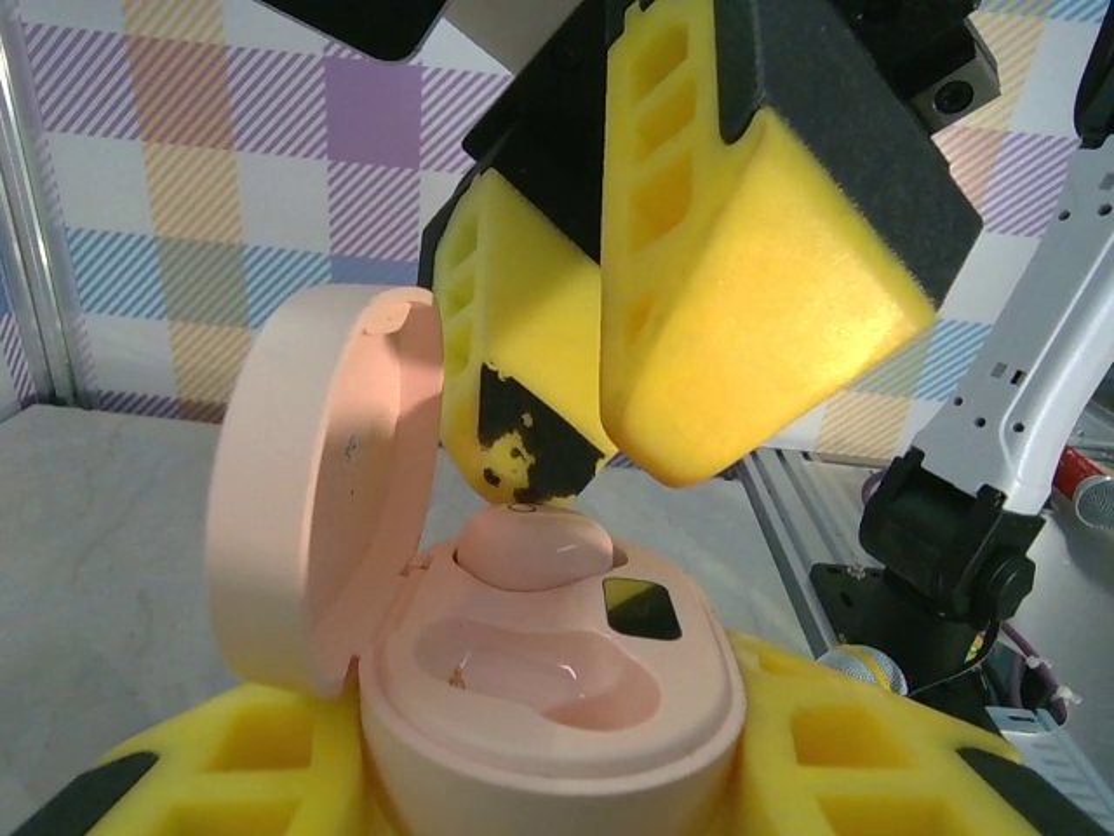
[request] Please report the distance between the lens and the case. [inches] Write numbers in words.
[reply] two inches
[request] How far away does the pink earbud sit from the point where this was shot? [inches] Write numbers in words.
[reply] three inches
